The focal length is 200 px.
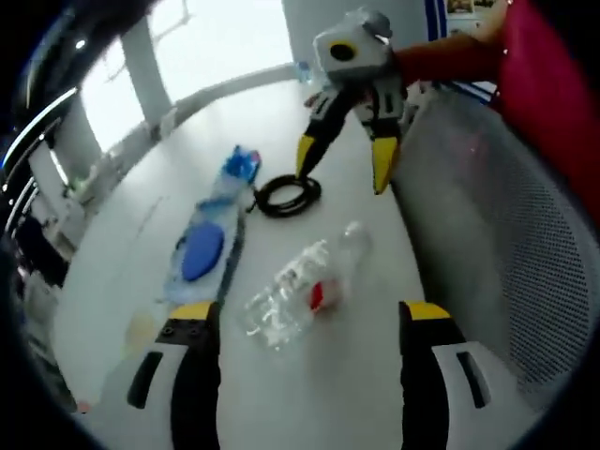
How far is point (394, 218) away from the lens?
0.274m

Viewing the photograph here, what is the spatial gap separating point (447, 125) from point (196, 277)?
41.7 centimetres

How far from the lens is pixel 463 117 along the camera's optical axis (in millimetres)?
174

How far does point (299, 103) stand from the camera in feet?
2.563

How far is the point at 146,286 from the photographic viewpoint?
0.841 ft

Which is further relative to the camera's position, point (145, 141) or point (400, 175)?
point (145, 141)

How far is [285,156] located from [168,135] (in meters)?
1.200

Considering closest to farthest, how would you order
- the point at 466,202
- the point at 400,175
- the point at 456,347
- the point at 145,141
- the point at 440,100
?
the point at 456,347 → the point at 466,202 → the point at 440,100 → the point at 400,175 → the point at 145,141

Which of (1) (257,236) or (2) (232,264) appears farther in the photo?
(1) (257,236)

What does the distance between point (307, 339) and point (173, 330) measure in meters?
0.156

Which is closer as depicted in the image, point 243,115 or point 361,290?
point 361,290

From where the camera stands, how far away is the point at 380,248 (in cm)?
24.6

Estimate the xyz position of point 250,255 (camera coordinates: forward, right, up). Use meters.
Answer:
(0.273, -0.081, -0.050)

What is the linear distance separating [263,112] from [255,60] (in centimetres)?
174.3

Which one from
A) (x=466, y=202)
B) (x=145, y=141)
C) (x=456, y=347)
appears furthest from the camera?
(x=145, y=141)

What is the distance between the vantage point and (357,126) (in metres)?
0.516

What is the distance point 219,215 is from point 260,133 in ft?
1.245

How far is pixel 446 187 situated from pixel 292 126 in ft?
1.660

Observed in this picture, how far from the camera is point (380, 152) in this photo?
149 mm

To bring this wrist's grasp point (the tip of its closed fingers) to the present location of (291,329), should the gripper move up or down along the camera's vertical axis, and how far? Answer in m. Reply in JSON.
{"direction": "down", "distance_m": 0.070}

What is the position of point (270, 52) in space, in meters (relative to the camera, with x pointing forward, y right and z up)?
(1.654, -0.428, 1.920)

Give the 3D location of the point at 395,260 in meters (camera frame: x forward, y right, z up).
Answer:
(0.231, 0.110, -0.050)

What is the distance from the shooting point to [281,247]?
0.275 metres

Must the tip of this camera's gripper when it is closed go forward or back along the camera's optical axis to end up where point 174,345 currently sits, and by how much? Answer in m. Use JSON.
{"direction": "back", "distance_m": 0.068}

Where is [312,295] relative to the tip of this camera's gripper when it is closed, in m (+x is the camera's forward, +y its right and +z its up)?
(0.048, 0.007, -0.018)

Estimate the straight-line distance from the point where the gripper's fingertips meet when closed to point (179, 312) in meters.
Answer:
0.078

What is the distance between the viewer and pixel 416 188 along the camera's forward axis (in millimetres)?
270
